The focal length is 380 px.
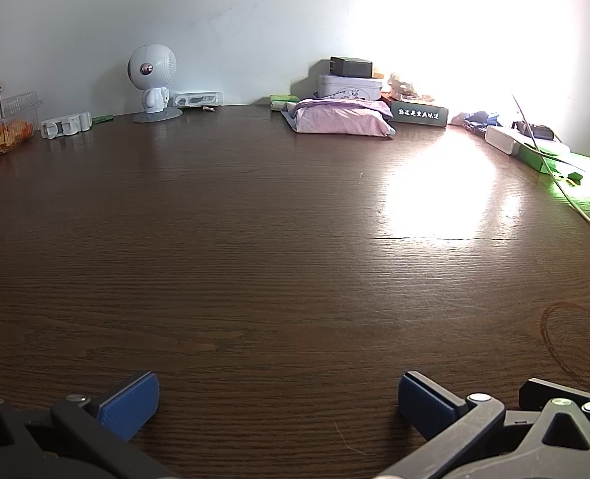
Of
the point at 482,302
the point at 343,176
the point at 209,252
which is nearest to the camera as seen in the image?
the point at 482,302

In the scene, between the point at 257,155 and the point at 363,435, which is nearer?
the point at 363,435

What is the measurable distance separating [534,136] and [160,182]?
1.797ft

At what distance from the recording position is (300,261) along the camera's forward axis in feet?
0.77

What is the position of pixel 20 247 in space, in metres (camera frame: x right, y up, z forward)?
(-0.221, 0.000, 0.247)

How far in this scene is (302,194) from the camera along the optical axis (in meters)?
0.32

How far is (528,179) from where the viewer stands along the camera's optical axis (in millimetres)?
409

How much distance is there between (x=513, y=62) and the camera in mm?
613

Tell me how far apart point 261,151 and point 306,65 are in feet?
1.04

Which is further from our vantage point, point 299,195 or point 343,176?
point 343,176

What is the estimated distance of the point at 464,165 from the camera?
1.382 feet

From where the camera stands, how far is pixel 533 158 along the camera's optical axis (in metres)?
0.45

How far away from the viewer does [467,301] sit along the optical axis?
0.21 m

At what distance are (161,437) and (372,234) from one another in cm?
19.5

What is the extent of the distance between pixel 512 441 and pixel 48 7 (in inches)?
34.68

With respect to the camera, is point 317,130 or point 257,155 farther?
point 317,130

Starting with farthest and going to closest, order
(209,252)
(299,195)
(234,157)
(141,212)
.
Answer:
(234,157)
(299,195)
(141,212)
(209,252)

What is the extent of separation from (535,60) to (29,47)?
1.03 metres

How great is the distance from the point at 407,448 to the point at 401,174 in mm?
299

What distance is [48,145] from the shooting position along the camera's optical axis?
507 millimetres

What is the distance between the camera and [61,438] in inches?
2.81

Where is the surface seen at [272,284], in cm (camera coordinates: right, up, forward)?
(-1.3, -2.6, 21.5)

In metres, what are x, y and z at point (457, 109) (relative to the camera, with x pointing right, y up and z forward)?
(0.299, 0.247, 0.624)
